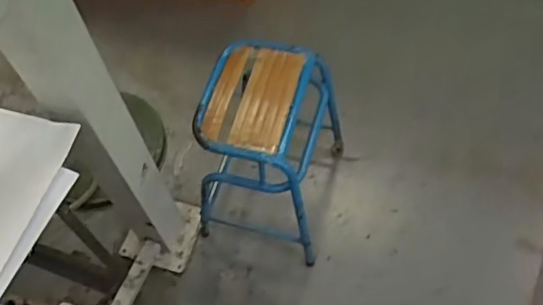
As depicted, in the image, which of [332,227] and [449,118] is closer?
[332,227]

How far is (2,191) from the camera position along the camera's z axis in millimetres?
970

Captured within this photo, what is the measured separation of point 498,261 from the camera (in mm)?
1522

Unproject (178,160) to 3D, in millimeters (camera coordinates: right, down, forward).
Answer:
(-264, 22, 1634)

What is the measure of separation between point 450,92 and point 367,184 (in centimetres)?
39.7

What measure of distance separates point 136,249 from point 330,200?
1.794 feet

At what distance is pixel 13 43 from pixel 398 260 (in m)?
1.071

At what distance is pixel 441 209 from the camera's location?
160.8cm

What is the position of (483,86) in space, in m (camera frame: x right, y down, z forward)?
(0.651, -0.204, 1.761)

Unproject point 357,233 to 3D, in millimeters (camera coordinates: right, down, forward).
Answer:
(233, 219, 1556)

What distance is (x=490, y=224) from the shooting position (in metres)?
1.594

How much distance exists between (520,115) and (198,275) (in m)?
1.042

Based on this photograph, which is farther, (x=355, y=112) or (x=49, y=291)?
(x=355, y=112)

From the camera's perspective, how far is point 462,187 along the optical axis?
5.428ft

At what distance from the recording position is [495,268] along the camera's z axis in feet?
5.010

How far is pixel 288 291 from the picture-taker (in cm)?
145.6

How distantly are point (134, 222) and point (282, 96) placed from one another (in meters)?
0.563

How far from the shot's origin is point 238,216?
1.637 m

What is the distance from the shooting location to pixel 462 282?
1499 mm

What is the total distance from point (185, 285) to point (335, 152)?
0.552 metres

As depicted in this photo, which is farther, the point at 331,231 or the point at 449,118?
the point at 449,118
